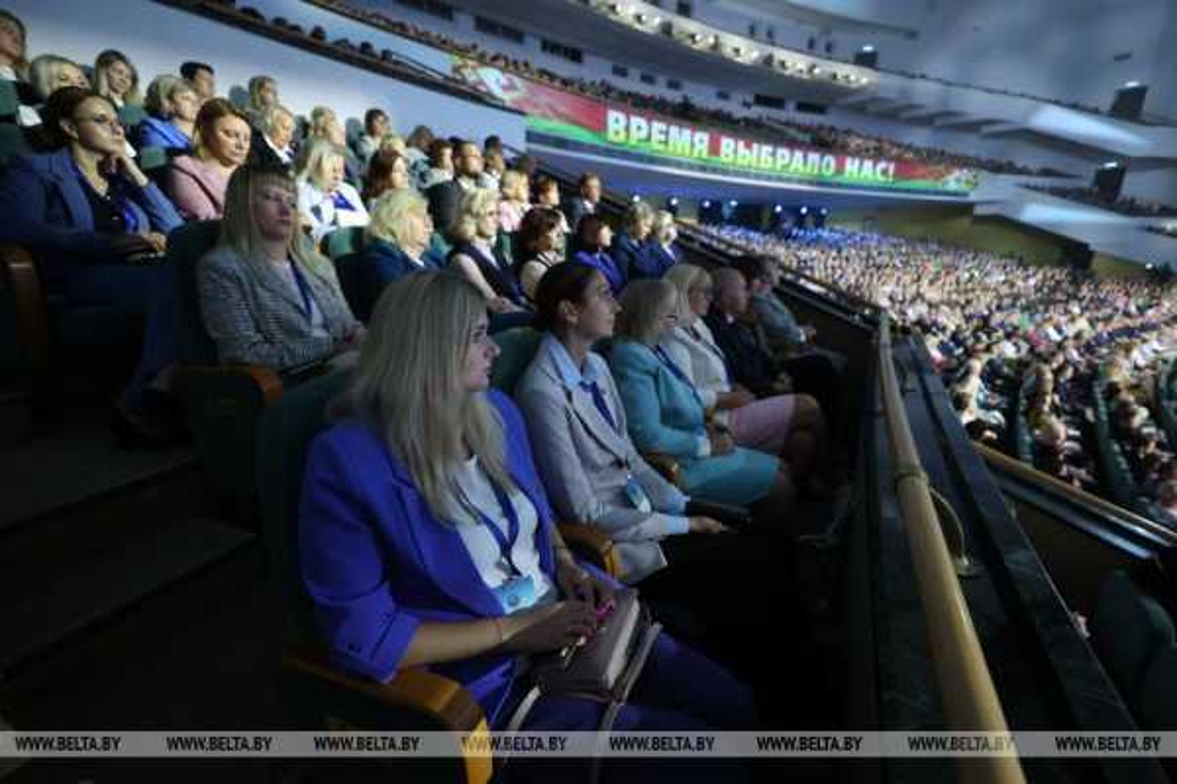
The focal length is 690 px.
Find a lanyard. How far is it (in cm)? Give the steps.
Position in the image: (497, 530)
Endpoints: (487, 477), (516, 575)
Apparent size = √((516 − 487)² + (575 − 477)²) = 102 px
Actual size ≈ 19.4 cm
Distance = focal length × actual size ÷ apparent size = 690 × 19.4 ÷ 102 = 131.2 cm
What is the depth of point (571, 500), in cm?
168.3
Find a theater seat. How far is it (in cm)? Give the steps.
Position in the image: (301, 636)
Endpoints: (265, 412), (438, 777)
Apparent size = √((438 − 265)² + (777 − 412)²) = 404 px
Actual size ≈ 68.4 cm
Distance = focal length × actual size ÷ apparent size = 690 × 68.4 ÷ 404 = 116.8 cm
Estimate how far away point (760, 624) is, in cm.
169.8
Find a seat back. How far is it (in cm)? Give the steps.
Position in the image: (287, 489)
Endpoints: (287, 641), (299, 387)
Apparent size = √((299 − 287)² + (641 − 387)²) = 254 px
Actual size ≈ 44.4 cm
Distance = focal length × actual size ÷ apparent size = 690 × 44.4 ÷ 254 = 120.6 cm
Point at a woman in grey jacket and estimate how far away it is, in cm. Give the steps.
Position in the image: (626, 481)
Endpoints: (536, 293), (744, 661)
Apparent size = √((744 − 536)² + (661 − 293)²) = 423 px
Actual size ≈ 108.7 cm
Distance = focal length × actual size ÷ apparent size = 690 × 108.7 ÷ 423 = 177.3 cm
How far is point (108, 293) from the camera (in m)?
2.263
